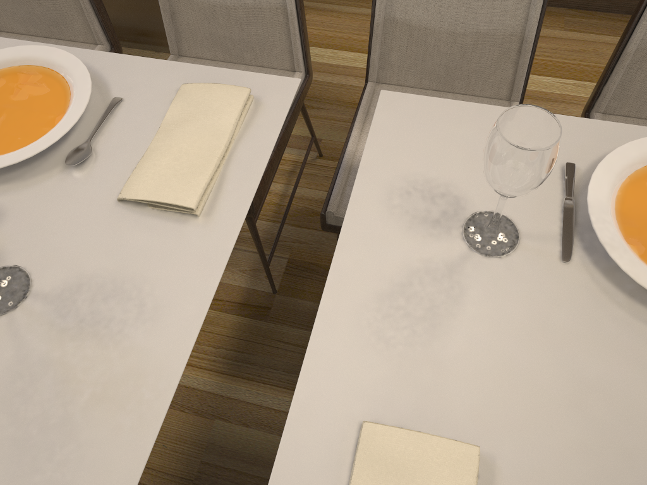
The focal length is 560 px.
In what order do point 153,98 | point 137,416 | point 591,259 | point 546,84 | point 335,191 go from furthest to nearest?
point 546,84
point 335,191
point 153,98
point 591,259
point 137,416

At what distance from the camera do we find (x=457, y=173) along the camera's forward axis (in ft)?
2.97

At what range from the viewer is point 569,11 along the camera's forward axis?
7.58 ft

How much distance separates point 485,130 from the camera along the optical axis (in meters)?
0.95

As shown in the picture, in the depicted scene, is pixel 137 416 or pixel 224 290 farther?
pixel 224 290

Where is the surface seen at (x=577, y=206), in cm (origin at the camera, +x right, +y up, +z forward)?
(39, 2, 86)

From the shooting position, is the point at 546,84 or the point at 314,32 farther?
the point at 314,32

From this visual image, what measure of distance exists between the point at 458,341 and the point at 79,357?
20.1 inches

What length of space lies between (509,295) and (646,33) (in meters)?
0.79

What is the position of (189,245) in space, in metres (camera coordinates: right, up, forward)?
(-0.20, -0.04, 0.85)

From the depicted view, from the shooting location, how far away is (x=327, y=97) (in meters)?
2.10

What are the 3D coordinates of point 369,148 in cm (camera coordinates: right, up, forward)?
(8, 12, 95)

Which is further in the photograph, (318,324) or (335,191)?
(335,191)

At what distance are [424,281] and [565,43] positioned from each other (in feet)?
5.89

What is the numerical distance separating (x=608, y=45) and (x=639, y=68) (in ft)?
3.49

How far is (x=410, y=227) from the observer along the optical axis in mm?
851

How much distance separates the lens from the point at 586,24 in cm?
226

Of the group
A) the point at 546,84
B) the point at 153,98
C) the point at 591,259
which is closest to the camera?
the point at 591,259

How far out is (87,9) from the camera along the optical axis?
152cm

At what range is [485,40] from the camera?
130 cm

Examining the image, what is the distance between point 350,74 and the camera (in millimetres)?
2165

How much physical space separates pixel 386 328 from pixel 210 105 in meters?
0.51

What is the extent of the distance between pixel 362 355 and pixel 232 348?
892 millimetres
